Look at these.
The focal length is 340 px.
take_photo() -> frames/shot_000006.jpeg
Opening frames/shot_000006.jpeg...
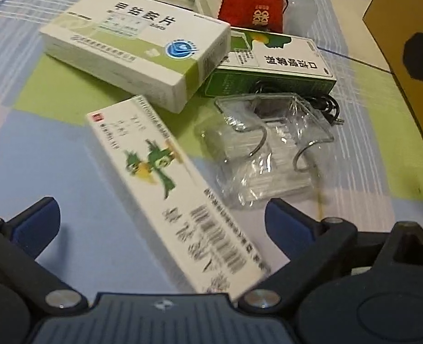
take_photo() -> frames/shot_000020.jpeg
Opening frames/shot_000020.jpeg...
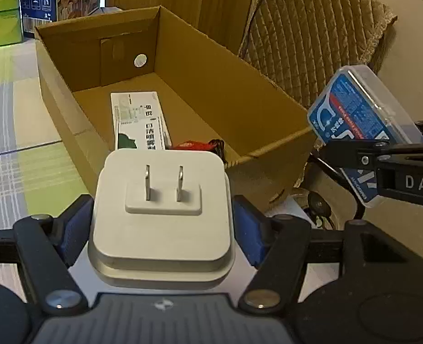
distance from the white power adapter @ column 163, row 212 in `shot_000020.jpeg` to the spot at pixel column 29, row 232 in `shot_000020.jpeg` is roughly 0.056 m
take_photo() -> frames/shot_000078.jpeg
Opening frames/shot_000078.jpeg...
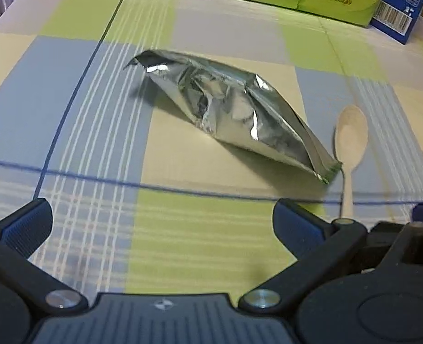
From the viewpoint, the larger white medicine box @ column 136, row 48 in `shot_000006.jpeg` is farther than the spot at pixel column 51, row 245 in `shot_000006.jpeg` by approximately 0.033 m.
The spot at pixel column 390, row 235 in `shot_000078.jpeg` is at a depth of 0.095 m.
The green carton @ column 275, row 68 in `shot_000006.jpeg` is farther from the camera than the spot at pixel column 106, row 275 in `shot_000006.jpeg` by 0.080 m.
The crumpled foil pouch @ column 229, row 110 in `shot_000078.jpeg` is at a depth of 0.254 m.
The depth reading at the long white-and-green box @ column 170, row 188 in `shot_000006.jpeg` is 0.173 m.
